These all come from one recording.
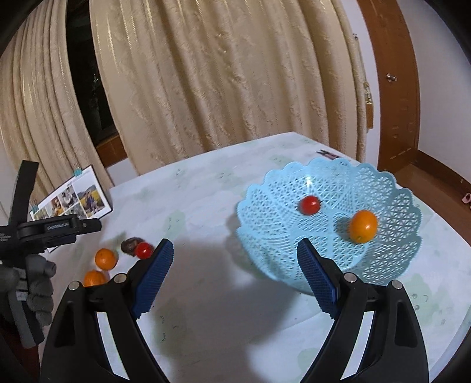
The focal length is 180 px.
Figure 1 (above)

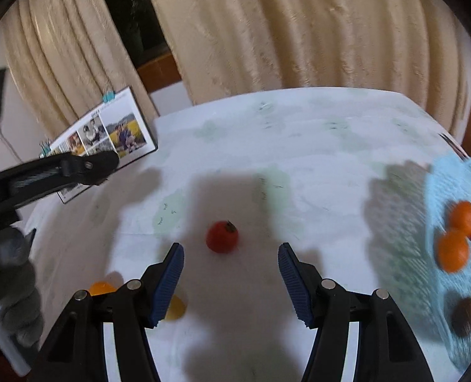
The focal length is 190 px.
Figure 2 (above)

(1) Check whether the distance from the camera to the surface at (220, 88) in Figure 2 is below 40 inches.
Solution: yep
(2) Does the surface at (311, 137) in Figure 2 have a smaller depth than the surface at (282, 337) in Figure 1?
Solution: nope
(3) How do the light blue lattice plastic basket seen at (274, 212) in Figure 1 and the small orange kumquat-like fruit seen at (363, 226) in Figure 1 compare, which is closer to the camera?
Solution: the small orange kumquat-like fruit
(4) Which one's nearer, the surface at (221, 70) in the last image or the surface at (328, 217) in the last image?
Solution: the surface at (328, 217) in the last image
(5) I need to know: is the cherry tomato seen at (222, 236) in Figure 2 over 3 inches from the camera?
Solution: yep
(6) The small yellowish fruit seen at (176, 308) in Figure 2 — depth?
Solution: approx. 4.9 inches
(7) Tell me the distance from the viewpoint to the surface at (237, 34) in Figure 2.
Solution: approx. 15.1 inches
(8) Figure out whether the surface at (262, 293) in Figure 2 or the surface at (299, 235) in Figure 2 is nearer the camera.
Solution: the surface at (262, 293) in Figure 2
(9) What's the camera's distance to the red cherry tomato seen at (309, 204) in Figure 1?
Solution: approx. 9.0 inches
